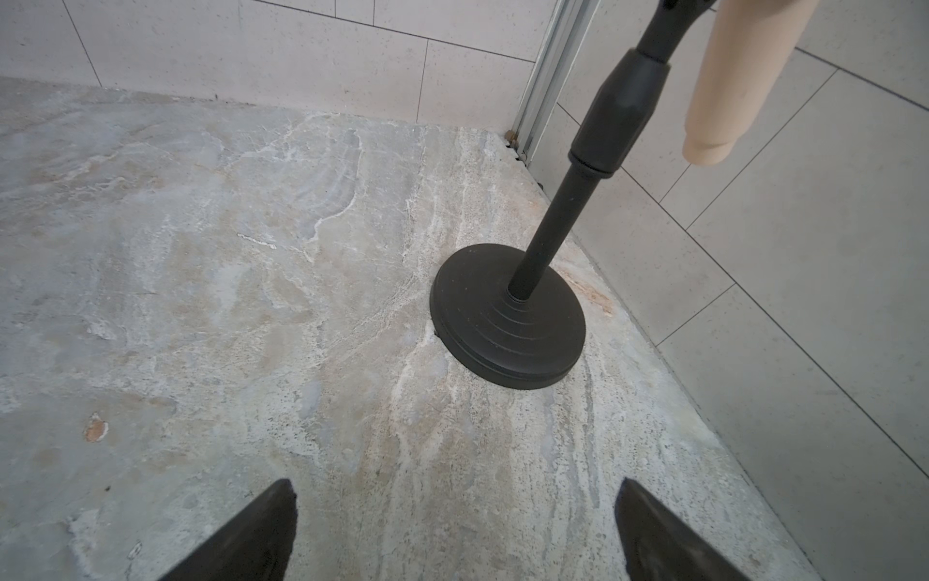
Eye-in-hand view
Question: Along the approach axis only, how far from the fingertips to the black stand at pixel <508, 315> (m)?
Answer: Roughly 0.141 meters ahead of the tips.

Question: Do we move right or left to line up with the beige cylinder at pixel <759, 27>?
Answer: Going by the photo, right.

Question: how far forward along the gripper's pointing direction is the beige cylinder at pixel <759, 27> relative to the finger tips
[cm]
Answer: The beige cylinder at pixel <759, 27>: 10.6 centimeters.

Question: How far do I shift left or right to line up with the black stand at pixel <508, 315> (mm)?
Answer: Close to 39 millimeters to the right.

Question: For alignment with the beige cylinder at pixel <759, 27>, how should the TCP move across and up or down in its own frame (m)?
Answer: Move the gripper 0.125 meters to the right and 0.124 meters up.

